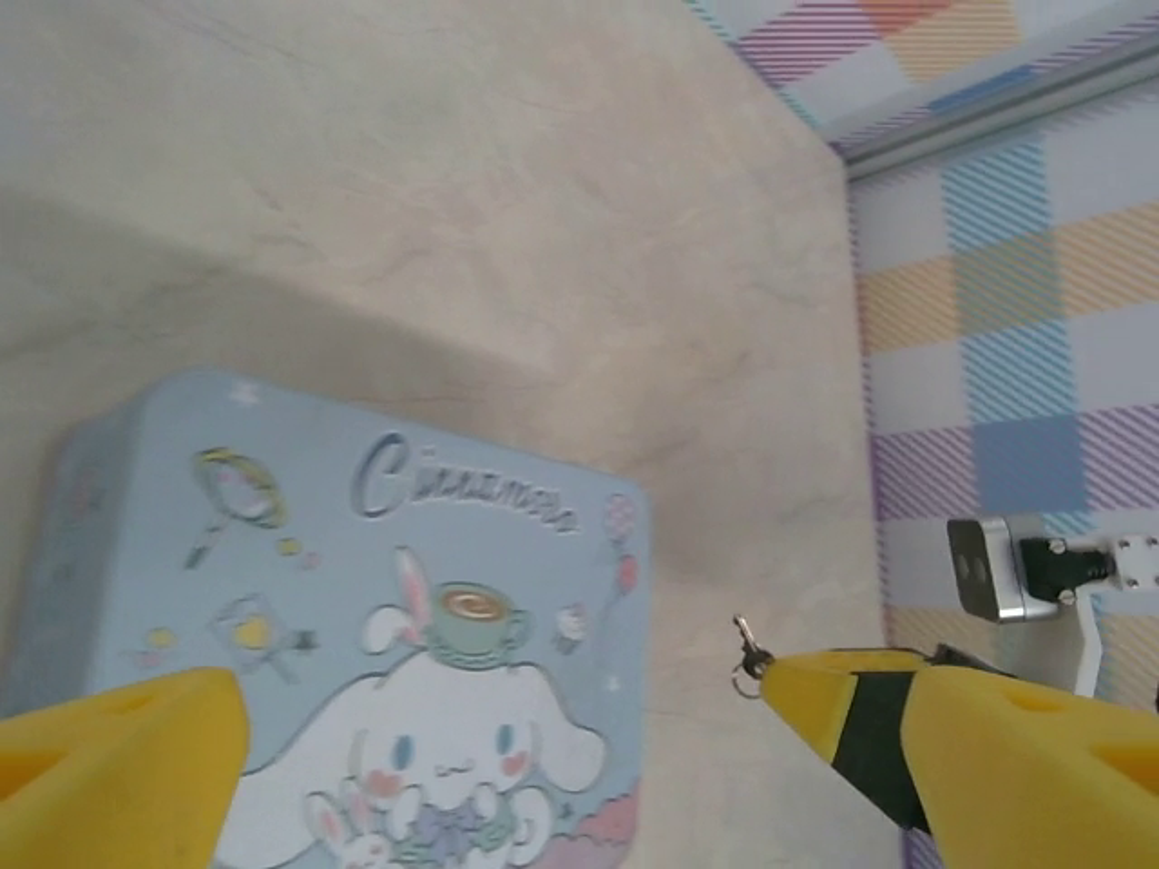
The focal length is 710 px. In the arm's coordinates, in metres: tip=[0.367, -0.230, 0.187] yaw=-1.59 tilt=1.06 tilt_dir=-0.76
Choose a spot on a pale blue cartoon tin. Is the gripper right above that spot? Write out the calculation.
Pale blue cartoon tin: at (421, 596)
Spot straight below the gripper: (242, 672)
Gap right in the image ≈ 0.045 m
Gap up in the image ≈ 0.016 m
Image right, in the arm's axes = (cos(yaw), sin(yaw)) = (cos(-1.59), sin(-1.59)) = (-0.019, -1.000)
Image up, in the arm's axes = (-sin(yaw), cos(yaw)) = (1.000, -0.019)
Move = gap right · image right + gap up · image up = 0.045 · (-0.019, -1.000) + 0.016 · (1.000, -0.019) = (0.015, -0.045) m
Target = tip + move = (0.367, -0.230) + (0.015, -0.045) = (0.382, -0.275) m
Distance to move = √(0.015² + (-0.045)²) = 0.047 m
Lined up (within 0.02 m)? 0.047 ≥ 0.02, so no
